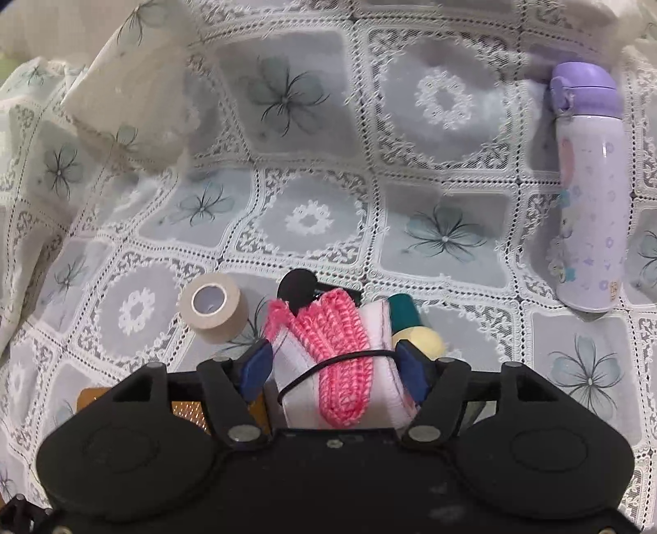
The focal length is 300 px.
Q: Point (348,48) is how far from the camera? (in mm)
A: Roughly 177 mm
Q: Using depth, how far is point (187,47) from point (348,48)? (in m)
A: Roughly 0.140 m
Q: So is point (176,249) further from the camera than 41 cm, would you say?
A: No
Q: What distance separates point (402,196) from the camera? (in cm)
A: Roughly 25.2 cm
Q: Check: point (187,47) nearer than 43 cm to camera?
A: Yes
